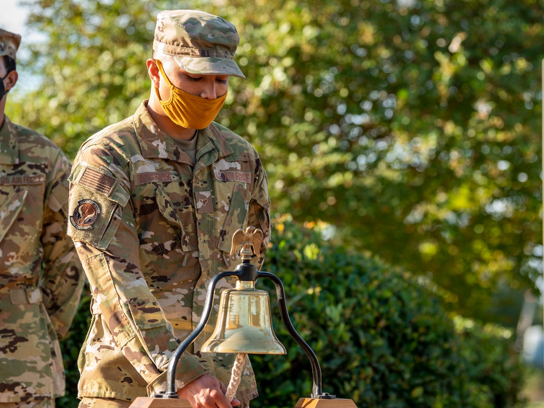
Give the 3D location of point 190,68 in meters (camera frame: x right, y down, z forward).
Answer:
(-0.25, -0.41, 5.13)

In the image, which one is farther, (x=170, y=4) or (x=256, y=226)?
(x=170, y=4)

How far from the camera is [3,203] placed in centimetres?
727

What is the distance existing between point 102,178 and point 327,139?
12344mm

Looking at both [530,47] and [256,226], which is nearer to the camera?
[256,226]

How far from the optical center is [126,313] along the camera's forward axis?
4926 mm

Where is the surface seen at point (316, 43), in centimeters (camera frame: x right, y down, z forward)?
(44, -158, 1676)

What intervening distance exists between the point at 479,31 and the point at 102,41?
15.2 ft

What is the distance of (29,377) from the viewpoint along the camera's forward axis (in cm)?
713

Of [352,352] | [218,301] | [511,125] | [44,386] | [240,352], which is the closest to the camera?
[240,352]

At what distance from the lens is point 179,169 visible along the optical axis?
559 cm

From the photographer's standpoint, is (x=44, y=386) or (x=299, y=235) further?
(x=299, y=235)

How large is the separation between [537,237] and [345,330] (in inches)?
365

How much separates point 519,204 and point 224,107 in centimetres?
338

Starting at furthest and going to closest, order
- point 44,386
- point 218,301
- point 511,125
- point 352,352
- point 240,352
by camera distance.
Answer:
point 511,125
point 352,352
point 44,386
point 218,301
point 240,352

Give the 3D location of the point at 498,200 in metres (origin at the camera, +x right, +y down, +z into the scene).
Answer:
(2.53, -0.04, 18.97)

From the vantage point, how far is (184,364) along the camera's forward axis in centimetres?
465

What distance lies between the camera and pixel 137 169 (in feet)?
17.6

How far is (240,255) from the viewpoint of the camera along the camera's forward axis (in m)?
4.84

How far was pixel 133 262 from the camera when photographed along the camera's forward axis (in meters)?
5.13

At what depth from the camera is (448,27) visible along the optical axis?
57.9 ft

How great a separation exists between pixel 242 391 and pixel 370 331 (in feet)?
14.6

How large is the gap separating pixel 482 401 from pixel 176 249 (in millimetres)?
6129
